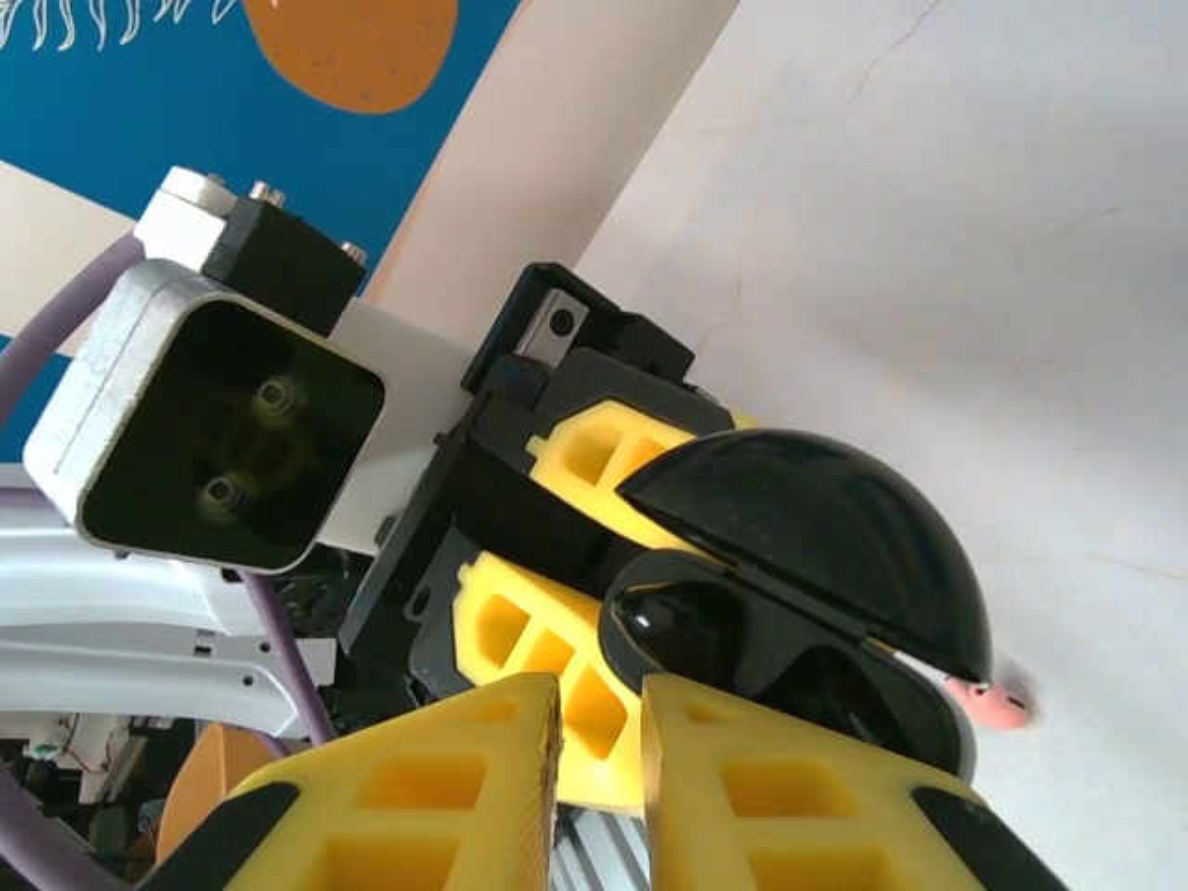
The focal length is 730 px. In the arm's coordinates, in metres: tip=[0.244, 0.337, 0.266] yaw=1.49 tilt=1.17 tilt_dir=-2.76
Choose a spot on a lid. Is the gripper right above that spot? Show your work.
Lid: pixel (802, 509)
Going straight down, the gripper lands at: (1135, 792)
Offset right in the image ≈ 0.033 m, after correcting for the viewing angle (in raw pixels, the point is left of the landing spot)
Offset up in the image ≈ 0.017 m
Image right, in the arm's axes = (cos(yaw), sin(yaw)) = (cos(1.49), sin(1.49)) = (0.081, 0.997)
Image up, in the arm's axes = (-sin(yaw), cos(yaw)) = (-0.997, 0.081)
Move = offset right * image right + offset up * image up = 0.033 * (0.081, 0.997) + 0.017 * (-0.997, 0.081) = (-0.014, 0.034) m
Goal = tip + move = (0.244, 0.337) + (-0.014, 0.034) = (0.230, 0.371) m
Distance to move = sqrt((-0.014)^2 + 0.034^2) = 0.037 m
Lined up (within 0.02 m)? 0.037 >= 0.02, so no
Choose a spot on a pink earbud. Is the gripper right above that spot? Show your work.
Pink earbud: pixel (988, 704)
Going straight down, the gripper lands at: (1135, 792)
Offset right in the image ≈ -0.035 m
Offset up in the image ≈ 0.030 m
Image right, in the arm's axes = (cos(yaw), sin(yaw)) = (cos(1.49), sin(1.49)) = (0.081, 0.997)
Image up, in the arm's axes = (-sin(yaw), cos(yaw)) = (-0.997, 0.081)
Move = offset right * image right + offset up * image up = -0.035 * (0.081, 0.997) + 0.030 * (-0.997, 0.081) = (-0.033, -0.032) m
Goal = tip + move = (0.244, 0.337) + (-0.033, -0.032) = (0.211, 0.305) m
Distance to move = sqrt((-0.033)^2 + (-0.032)^2) = 0.046 m
Lined up (within 0.02 m)? 0.046 >= 0.02, so no
